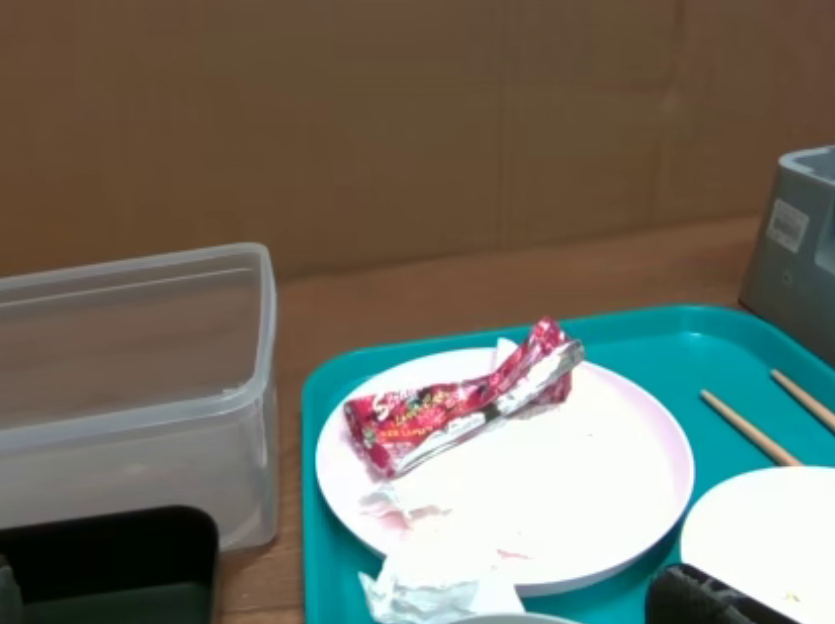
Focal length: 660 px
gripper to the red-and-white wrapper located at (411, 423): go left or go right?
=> Right.
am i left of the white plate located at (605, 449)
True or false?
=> True.
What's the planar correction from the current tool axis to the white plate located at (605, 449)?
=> 14.3 centimetres right and 12.3 centimetres down.
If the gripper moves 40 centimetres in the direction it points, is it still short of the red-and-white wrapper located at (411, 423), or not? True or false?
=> False.
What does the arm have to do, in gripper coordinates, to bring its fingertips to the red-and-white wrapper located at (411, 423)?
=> 4.1 centimetres right, 11.3 centimetres down and 22.9 centimetres forward.
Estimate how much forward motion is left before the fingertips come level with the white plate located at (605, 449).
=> About 22.0 centimetres.
